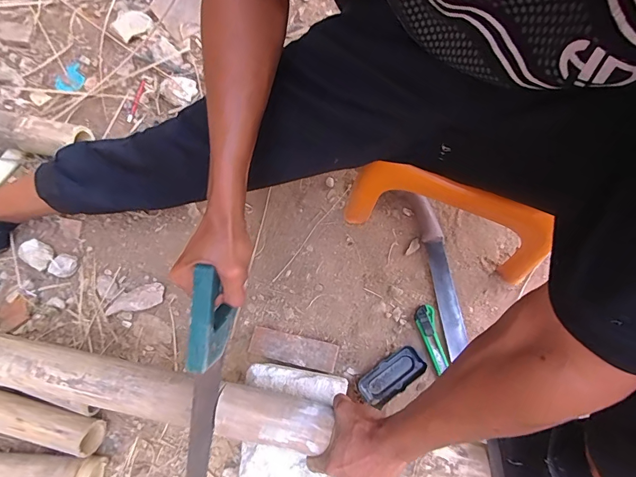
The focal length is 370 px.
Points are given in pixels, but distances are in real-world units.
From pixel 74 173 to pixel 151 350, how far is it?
28.8cm

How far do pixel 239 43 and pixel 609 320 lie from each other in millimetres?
348

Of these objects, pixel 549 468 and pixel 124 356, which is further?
pixel 124 356

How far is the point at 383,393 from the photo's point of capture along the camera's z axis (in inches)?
21.94

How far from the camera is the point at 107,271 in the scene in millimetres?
656

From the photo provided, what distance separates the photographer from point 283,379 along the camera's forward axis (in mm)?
498

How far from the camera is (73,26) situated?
0.816m

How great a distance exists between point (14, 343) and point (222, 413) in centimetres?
28.9

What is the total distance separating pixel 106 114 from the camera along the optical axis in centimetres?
75.5

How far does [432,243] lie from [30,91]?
825 millimetres

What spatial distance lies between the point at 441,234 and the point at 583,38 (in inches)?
17.66

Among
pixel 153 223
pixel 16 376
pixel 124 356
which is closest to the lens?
pixel 16 376

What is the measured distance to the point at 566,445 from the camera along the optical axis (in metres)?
0.306

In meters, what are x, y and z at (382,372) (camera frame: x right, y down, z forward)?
(0.103, 0.216, 0.567)

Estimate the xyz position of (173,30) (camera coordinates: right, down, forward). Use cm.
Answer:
(-28.8, -41.3, 79.4)

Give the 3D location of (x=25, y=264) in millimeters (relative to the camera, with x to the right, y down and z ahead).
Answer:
(-507, 49, 671)

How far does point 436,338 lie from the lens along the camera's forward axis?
0.575 metres

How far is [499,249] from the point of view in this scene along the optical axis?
627 millimetres

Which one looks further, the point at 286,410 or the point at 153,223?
the point at 153,223

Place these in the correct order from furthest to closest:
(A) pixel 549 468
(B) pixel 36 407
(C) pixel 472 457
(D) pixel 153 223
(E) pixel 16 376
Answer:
(D) pixel 153 223
(B) pixel 36 407
(E) pixel 16 376
(C) pixel 472 457
(A) pixel 549 468

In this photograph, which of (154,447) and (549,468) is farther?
(154,447)

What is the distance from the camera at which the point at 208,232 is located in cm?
37.6

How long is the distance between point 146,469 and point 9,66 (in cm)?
80.7
